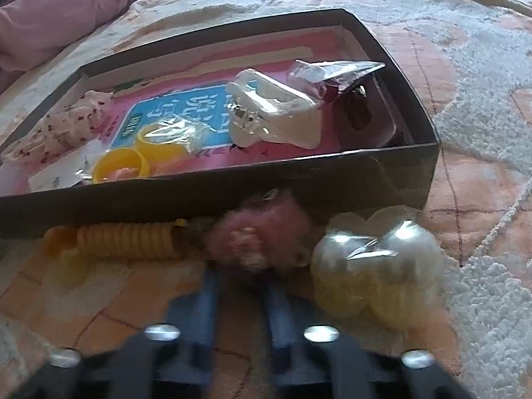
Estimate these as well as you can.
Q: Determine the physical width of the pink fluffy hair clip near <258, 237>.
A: 1.0 in wide.
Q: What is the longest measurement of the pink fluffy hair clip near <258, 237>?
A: It measures roughly 1.5 in.
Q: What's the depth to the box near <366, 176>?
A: Roughly 4.6 in from the viewpoint.
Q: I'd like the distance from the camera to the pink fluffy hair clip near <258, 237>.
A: 4.3 in from the camera.
